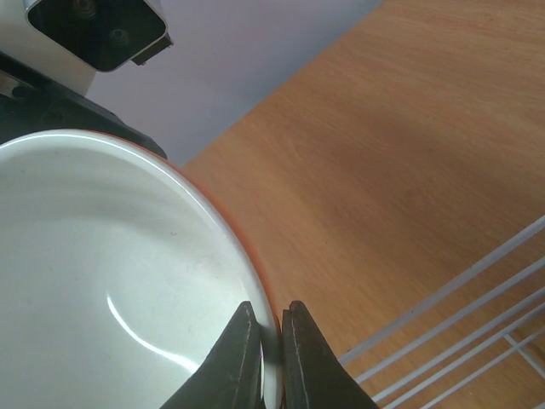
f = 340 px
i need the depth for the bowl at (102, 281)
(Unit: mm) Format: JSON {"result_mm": 132}
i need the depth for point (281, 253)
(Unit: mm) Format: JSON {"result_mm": 368}
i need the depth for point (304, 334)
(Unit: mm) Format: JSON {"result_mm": 70}
